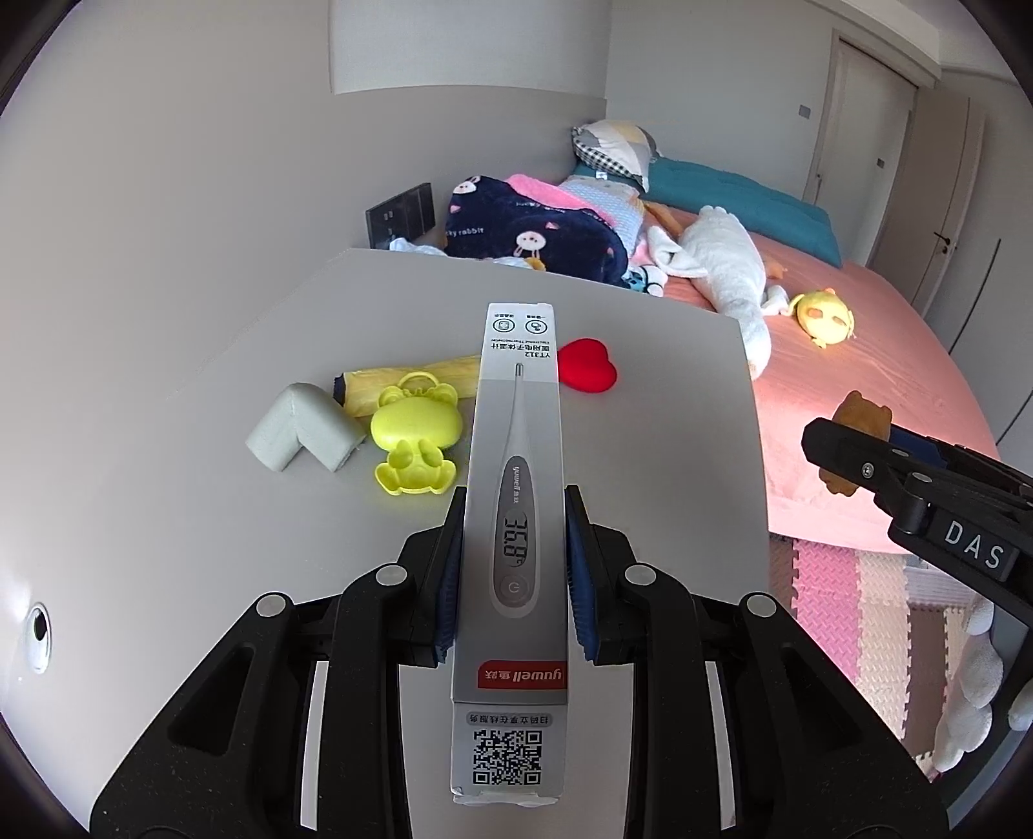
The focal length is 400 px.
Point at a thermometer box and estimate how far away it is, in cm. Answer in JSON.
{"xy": [511, 633], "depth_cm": 8.5}
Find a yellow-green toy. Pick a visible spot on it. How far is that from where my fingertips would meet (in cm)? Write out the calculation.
Where the fingertips would meet: pixel (519, 515), depth ~ 13.1 cm
Yellow-green toy: pixel (414, 423), depth ~ 22.2 cm
Forward = object depth - fingertip depth = 22.2 - 13.1 = 9.1 cm
Right of the fingertips ~ -6.0 cm
Down from the fingertips ~ -2.8 cm
Distance = sqrt(forward**2 + right**2 + down**2) = sqrt(9.1**2 + (-6.0)**2 + (-2.8)**2) = 11.3 cm
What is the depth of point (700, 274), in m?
0.928
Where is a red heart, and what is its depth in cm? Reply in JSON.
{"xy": [586, 368], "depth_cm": 27.9}
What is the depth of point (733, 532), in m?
0.210
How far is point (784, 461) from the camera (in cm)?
79.1
